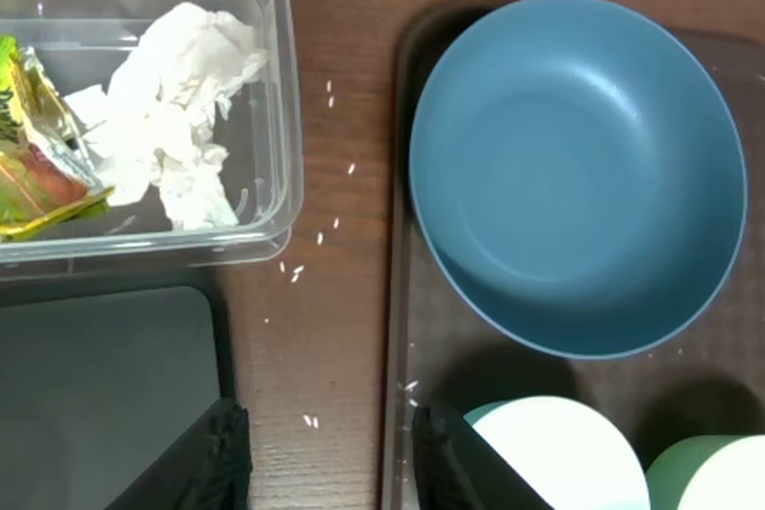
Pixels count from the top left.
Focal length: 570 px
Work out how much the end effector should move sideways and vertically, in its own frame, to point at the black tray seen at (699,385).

To center the black tray seen at (699,385) on the tool axis, the gripper moves 23.6 cm right and 17.2 cm down.

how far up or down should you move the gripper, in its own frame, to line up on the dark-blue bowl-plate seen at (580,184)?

The up/down offset of the dark-blue bowl-plate seen at (580,184) from the tool axis, in the tool frame, is 5.7 cm down.

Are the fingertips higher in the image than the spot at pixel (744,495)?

Yes.

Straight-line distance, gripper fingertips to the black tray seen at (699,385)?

The Euclidean distance from the gripper fingertips to the black tray seen at (699,385) is 35.7 cm.

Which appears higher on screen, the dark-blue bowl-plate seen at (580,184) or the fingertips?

In the shot, the dark-blue bowl-plate seen at (580,184) appears higher than the fingertips.

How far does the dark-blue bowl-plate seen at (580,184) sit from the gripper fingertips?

The gap from the gripper tips to the dark-blue bowl-plate is around 30.9 cm.

